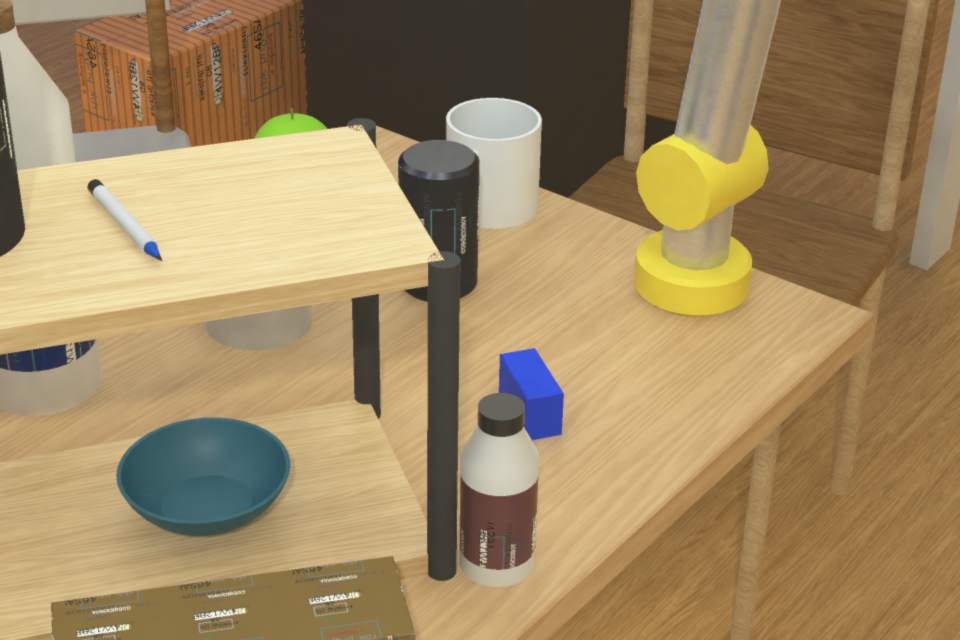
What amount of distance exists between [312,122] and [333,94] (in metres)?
1.343

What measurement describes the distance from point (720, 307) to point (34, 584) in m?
0.604

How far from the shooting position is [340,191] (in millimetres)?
1110

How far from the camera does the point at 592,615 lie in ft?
7.904

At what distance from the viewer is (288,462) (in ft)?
3.900

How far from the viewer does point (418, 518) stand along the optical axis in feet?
3.918

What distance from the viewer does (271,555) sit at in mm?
1159

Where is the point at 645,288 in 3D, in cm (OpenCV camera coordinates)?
(13.8, -2.6, 145.4)

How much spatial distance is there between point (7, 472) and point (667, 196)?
21.79 inches

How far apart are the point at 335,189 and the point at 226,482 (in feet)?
0.781

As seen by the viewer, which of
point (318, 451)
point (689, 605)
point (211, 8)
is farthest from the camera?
point (211, 8)

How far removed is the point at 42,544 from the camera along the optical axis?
45.85 inches

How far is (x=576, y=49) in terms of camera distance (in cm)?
270.9

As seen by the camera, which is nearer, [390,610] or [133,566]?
[390,610]

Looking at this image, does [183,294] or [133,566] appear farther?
[133,566]

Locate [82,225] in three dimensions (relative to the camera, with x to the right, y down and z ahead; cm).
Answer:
(-24.3, -5.8, 106.8)

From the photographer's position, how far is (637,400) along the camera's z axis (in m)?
1.344

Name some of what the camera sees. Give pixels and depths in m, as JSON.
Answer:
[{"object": "bowl", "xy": [203, 475], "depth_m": 1.223}, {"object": "bottle", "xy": [498, 495], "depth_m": 1.120}]
